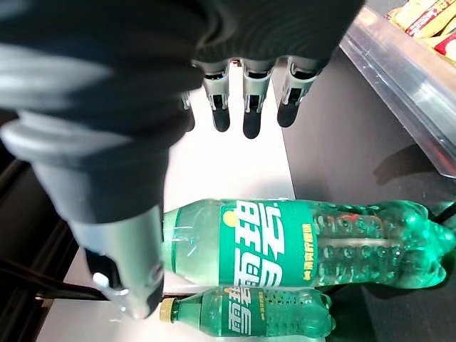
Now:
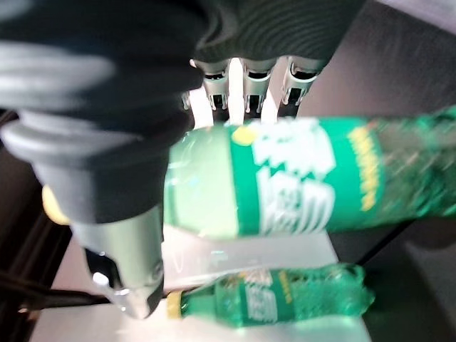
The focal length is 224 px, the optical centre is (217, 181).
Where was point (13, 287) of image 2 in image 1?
[34, 280]
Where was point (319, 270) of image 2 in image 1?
[294, 294]
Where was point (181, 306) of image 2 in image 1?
[172, 311]
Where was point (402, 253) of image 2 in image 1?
[359, 293]
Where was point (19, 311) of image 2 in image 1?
[36, 298]
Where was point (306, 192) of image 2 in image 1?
[264, 263]
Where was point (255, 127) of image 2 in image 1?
[237, 213]
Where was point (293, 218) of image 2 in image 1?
[255, 278]
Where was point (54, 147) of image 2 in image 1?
on the gripper
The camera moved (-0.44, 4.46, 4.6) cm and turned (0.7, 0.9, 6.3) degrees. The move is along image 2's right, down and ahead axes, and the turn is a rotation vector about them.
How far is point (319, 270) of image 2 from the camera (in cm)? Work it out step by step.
Match in image 1: (294, 294)
Lens distortion: small
Without the rotation = (294, 294) rotated by (-0.7, -0.9, -6.3) degrees = (303, 288)
Parallax in y = 288 - 270 = 18 px
Pixels from centre = 288 - 181 = 107 px
Depth = (focal length * move down - pixels from centre * move ahead) / parallax = (224 * 4.46 - 107 * 4.6) / 18 = (999.04 - 492.2) / 18 = 506.84 / 18 = 28.2 cm
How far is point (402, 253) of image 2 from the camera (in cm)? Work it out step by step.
Match in image 1: (359, 293)
Lens distortion: small
Without the rotation = (359, 293) rotated by (-0.7, -0.9, -6.3) degrees = (366, 279)
Parallax in x = 366 - 402 = -36 px
Pixels from centre = 366 - 217 = 149 px
Depth = (focal length * move right - pixels from centre * move ahead) / parallax = (224 * (-0.44) - 149 * 4.6) / (-36) = (-98.56 - 685.4) / (-36) = -783.96 / (-36) = 21.8 cm
